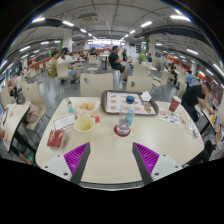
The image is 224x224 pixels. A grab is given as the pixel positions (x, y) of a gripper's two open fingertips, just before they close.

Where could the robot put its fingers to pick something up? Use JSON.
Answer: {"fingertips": [[64, 105], [73, 102]]}

